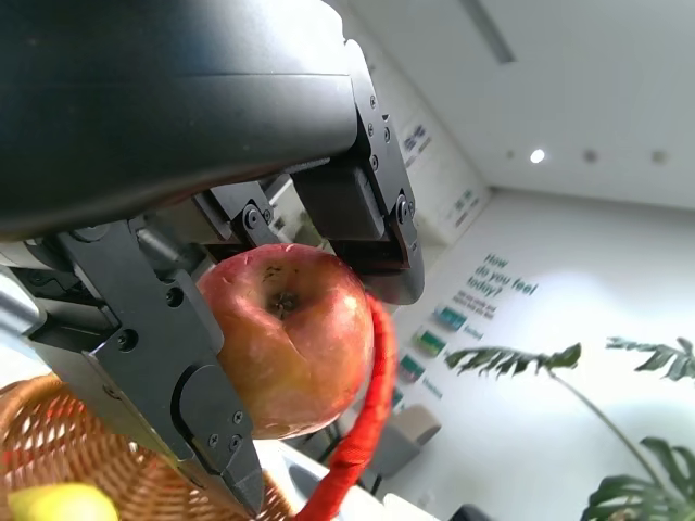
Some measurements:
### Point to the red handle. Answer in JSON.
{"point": [364, 434]}

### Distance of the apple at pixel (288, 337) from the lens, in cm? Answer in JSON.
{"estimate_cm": 12.0}

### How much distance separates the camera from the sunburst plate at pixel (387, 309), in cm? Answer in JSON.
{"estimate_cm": null}

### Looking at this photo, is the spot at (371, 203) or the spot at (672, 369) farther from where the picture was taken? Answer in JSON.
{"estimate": "spot at (672, 369)"}

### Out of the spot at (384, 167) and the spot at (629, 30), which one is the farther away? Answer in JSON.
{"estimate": "spot at (629, 30)"}

